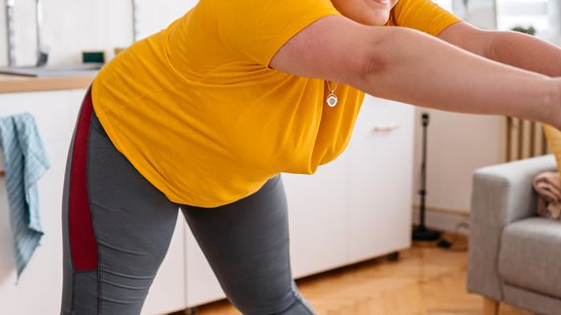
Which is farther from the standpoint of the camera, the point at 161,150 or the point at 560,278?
the point at 560,278

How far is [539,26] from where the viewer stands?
420cm

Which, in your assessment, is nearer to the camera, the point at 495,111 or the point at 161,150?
the point at 495,111

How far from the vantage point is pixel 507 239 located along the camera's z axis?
8.93 feet

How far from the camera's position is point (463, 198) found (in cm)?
438

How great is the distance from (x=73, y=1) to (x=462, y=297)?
181 centimetres

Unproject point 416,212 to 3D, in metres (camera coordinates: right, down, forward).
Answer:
(0.69, 0.28, 4.56)

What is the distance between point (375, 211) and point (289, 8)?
2732 millimetres

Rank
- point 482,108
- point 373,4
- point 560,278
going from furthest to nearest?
point 560,278 > point 373,4 > point 482,108

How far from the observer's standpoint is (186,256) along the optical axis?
3.13m

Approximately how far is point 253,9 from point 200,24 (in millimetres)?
203

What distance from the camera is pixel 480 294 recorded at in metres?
2.84

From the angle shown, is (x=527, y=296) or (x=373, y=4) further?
(x=527, y=296)

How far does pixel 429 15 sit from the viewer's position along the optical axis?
5.02 ft

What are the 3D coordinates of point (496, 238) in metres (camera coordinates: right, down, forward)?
(0.67, 0.25, 2.77)

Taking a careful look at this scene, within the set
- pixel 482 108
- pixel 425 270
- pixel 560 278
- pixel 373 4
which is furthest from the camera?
pixel 425 270

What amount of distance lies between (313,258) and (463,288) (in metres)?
0.59

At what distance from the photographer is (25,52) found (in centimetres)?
334

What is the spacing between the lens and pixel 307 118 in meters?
1.44

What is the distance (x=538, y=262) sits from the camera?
2625mm

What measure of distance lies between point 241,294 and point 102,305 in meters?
0.38

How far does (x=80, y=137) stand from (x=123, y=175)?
11 cm

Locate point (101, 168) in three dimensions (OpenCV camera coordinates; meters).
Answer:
(-0.30, 0.02, 1.56)
